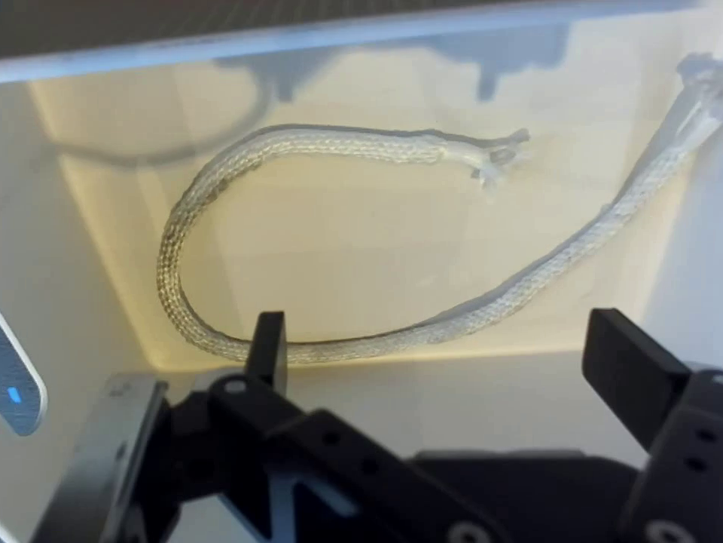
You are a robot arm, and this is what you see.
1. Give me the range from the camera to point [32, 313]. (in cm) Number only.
29
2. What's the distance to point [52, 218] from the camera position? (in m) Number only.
0.31
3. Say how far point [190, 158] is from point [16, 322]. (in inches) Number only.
5
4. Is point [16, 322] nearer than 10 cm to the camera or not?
No
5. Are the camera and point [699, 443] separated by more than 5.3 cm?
Yes
